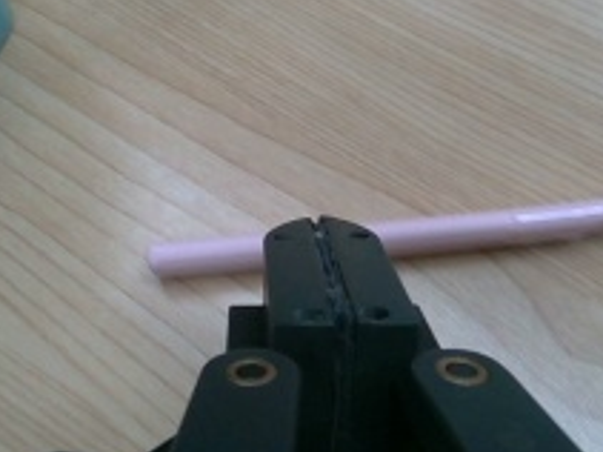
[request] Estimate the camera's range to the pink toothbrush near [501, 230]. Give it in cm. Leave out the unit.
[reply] 15.3
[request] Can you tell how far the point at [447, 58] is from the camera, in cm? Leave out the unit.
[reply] 18.1
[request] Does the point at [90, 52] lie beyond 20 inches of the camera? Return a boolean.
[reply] False
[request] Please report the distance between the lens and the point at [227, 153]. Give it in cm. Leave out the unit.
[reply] 17.1
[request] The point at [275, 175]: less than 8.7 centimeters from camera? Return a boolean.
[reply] False
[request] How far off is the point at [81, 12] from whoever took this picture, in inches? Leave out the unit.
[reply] 7.8
